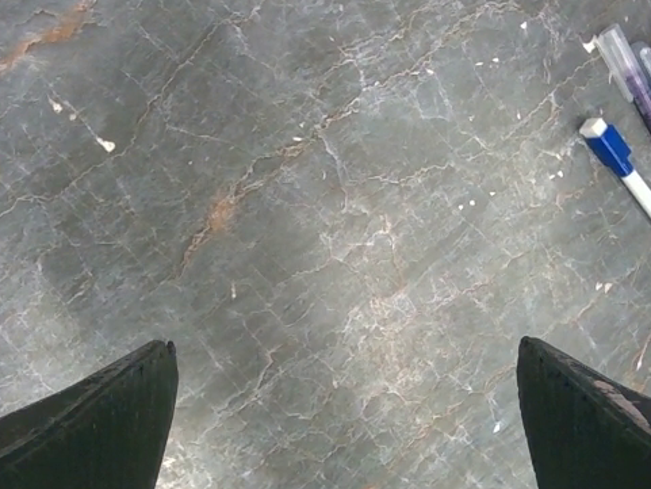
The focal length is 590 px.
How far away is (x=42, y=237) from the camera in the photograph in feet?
0.83

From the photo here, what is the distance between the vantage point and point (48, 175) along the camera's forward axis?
0.25 metres

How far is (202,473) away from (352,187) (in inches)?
6.23

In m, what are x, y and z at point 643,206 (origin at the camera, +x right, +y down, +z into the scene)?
(0.196, -0.023, 0.353)

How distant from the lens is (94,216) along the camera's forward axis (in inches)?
10.21

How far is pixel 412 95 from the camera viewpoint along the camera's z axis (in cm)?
30.2

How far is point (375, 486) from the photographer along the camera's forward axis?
31.1 centimetres

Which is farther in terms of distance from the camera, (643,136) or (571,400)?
(643,136)

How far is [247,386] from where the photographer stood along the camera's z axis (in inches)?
11.24

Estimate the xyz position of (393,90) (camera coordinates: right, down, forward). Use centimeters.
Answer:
(3.4, -7.7, 29.8)

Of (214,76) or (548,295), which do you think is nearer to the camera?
(214,76)

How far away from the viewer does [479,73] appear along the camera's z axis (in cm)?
31.3

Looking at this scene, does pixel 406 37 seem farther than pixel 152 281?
Yes

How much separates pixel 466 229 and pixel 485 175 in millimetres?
31

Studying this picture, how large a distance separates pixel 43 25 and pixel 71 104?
3.3 centimetres

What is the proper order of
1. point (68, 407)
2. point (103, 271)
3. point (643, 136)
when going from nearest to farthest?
point (68, 407) < point (103, 271) < point (643, 136)

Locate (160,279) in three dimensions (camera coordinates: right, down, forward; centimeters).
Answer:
(-7.5, 1.6, 27.0)

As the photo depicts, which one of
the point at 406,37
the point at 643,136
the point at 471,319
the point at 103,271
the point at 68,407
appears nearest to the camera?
the point at 68,407

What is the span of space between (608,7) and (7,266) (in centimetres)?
34.2

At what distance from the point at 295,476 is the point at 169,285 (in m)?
0.12

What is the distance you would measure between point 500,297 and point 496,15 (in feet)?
0.50

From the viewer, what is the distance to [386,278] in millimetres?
304

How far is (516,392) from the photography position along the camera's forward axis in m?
0.34
